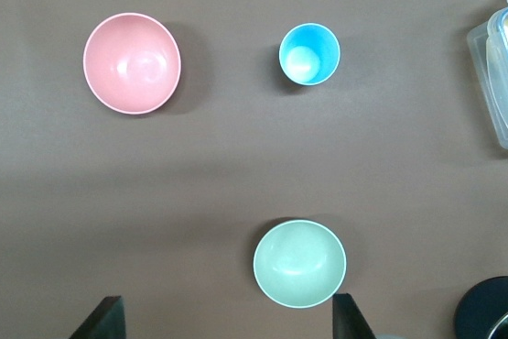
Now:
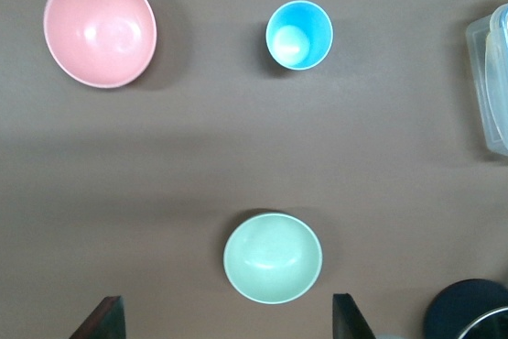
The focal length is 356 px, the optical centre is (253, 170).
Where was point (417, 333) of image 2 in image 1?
[448, 333]
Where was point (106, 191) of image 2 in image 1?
[141, 209]
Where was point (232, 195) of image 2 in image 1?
[257, 206]
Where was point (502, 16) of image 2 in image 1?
[498, 20]
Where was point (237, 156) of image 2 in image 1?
[259, 169]
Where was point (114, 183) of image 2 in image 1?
[148, 201]
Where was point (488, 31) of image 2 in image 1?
[487, 36]
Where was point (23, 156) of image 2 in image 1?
[66, 181]
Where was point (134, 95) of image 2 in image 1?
[162, 120]
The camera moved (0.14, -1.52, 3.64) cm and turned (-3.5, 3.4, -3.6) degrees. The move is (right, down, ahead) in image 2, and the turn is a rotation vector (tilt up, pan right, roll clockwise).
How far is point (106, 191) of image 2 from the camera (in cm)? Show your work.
In image 1: (141, 209)
Lens distortion: small
With the camera's turn undone = (141, 209) rotated by (3.5, -3.4, 3.6) degrees = (116, 180)
Disparity in y = 180 − 191 = -11 px
Pixels from centre = 180 − 170 = 10 px
Depth = (focal length × move down − pixels from centre × move ahead) ÷ disparity = (356 × (-1.52) − 10 × 3.64) ÷ (-11) = (-541.12 − 36.4) ÷ (-11) = -577.52 ÷ (-11) = 52.5 cm
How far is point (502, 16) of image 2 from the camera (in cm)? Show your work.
In image 1: (498, 20)
Lens distortion: small
With the camera's turn undone = (498, 20) rotated by (3.5, -3.4, 3.6) degrees = (483, 15)
Disparity in x = 483 − 502 = -19 px
Pixels from centre = 483 − 253 = 230 px
Depth = (focal length × move right − pixels from centre × move ahead) ÷ disparity = (356 × 0.14 − 230 × 3.64) ÷ (-19) = (49.84 − 837.2) ÷ (-19) = -787.36 ÷ (-19) = 41.4 cm
